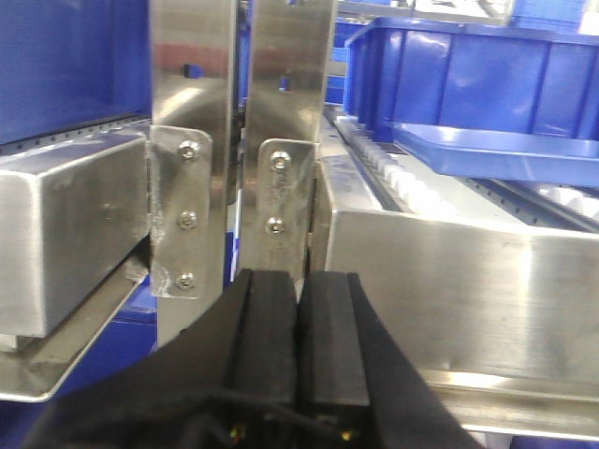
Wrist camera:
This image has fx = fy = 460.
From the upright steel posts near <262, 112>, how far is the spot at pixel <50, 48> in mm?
Estimated: 251 millimetres.

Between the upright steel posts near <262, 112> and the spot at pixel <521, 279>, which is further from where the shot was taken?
Looks like the upright steel posts near <262, 112>.

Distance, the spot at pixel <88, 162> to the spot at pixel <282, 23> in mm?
Roughly 131 millimetres.

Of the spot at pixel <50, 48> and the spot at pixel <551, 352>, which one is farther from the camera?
Farther: the spot at pixel <50, 48>

